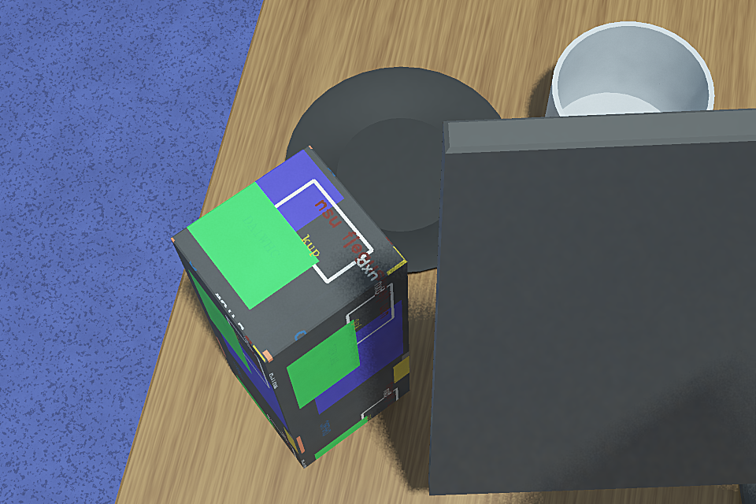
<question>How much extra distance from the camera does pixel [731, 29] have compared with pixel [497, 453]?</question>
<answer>Approx. 269 millimeters</answer>
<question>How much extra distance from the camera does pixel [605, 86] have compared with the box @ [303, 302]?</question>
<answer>Approx. 242 millimeters</answer>
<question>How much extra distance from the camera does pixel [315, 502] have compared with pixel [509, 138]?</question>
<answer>Approx. 398 millimeters</answer>
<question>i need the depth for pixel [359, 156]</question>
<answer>Approx. 734 millimeters</answer>
